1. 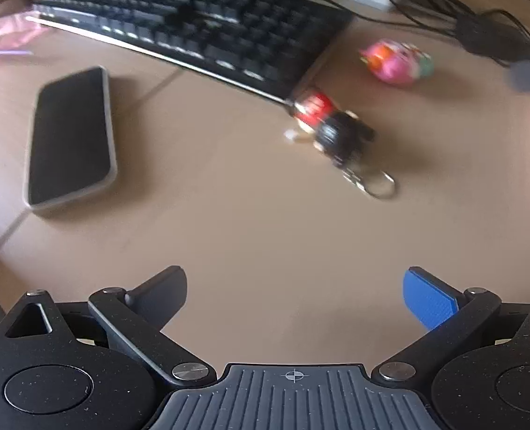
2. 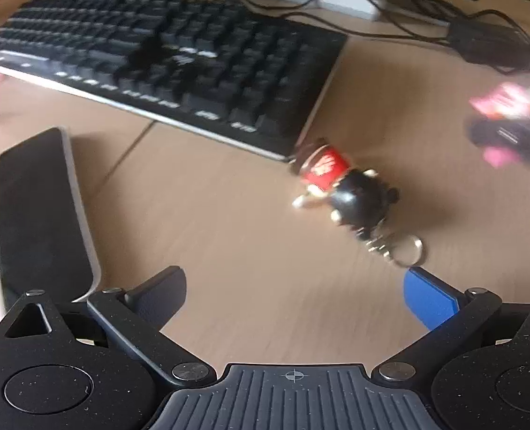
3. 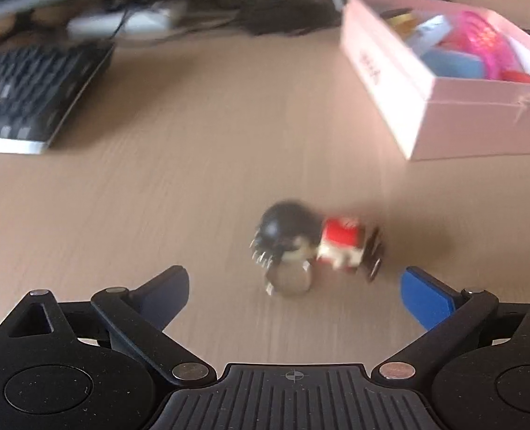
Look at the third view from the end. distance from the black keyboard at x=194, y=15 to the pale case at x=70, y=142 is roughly one hundred sixty-eight millimetres
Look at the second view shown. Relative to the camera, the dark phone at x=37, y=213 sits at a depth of one hundred ninety-three millimetres.
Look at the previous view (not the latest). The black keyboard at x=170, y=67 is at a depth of two hundred thirty-eight millimetres.
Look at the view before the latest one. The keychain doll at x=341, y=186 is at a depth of one hundred eighty-nine millimetres.
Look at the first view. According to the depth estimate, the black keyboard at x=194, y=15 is two hundred ninety-one millimetres from the camera.
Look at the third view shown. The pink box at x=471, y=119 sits two hundred six millimetres from the camera.
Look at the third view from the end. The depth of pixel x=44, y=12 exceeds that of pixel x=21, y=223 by one hundred thirty-seven millimetres.
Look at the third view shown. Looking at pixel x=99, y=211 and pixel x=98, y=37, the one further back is pixel x=98, y=37.
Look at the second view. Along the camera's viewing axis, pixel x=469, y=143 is two hundred forty-five millimetres out.
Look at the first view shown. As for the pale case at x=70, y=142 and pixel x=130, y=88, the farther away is pixel x=130, y=88.
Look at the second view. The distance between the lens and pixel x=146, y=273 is one hundred eighty-nine millimetres.
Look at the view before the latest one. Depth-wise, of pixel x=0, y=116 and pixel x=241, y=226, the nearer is pixel x=241, y=226.
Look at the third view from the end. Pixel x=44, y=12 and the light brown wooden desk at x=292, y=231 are four hundred thirty-five millimetres apart.
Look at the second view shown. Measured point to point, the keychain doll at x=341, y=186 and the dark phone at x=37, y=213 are one hundred ninety millimetres apart.
